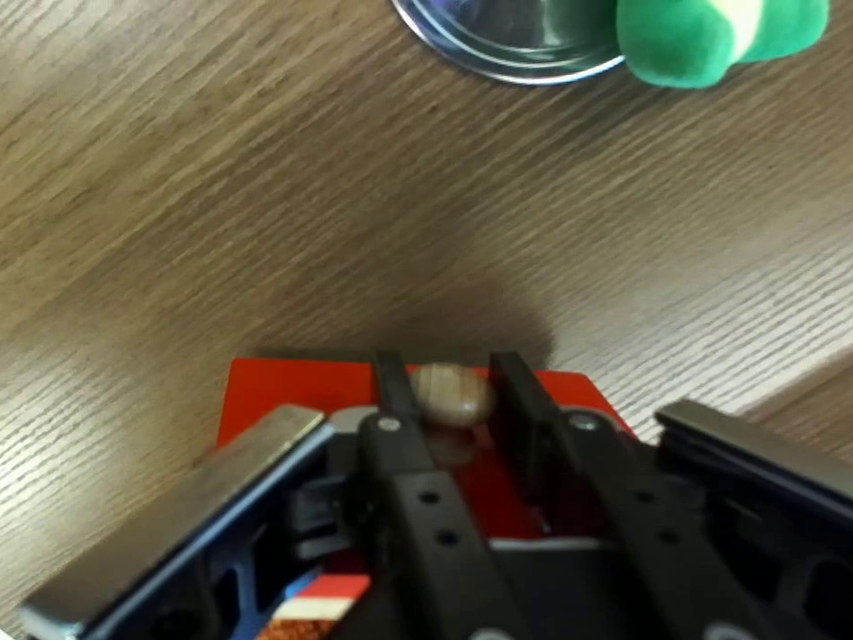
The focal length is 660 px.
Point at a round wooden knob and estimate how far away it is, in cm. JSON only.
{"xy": [454, 392], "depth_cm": 16.2}
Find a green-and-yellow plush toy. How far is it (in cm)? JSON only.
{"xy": [686, 37], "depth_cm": 13.9}
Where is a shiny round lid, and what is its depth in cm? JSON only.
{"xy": [526, 41], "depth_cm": 17.7}
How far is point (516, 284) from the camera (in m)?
0.207
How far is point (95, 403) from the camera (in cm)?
22.1
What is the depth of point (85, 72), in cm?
17.9
